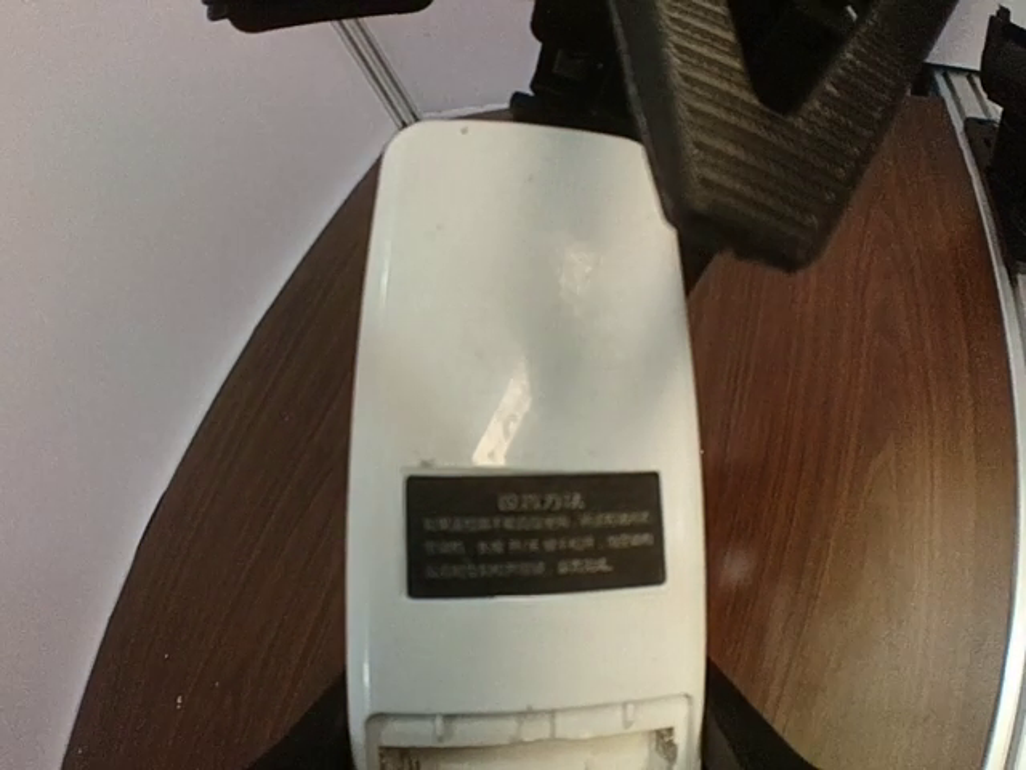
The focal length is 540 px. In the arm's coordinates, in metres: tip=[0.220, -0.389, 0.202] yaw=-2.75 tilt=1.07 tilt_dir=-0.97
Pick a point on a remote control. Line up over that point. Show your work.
Remote control: at (528, 401)
Where the gripper would land: (532, 681)
Offset right in the picture ~ 0.014 m
Offset up in the picture ~ 0.034 m
Picture right, in the arm's axes = (cos(yaw), sin(yaw)) = (cos(-2.75), sin(-2.75)) = (-0.924, -0.382)
Picture up, in the arm's axes = (-sin(yaw), cos(yaw)) = (0.382, -0.924)
Move = offset right * picture right + offset up * picture up = 0.014 * (-0.924, -0.382) + 0.034 * (0.382, -0.924) = (0.000, -0.037) m
Goal = tip + move = (0.220, -0.389) + (0.000, -0.037) = (0.220, -0.426) m
Length of the move = sqrt(0.000**2 + (-0.037)**2) = 0.037 m
Lined up to begin with (within 0.02 m)? 0.037 >= 0.02, so no
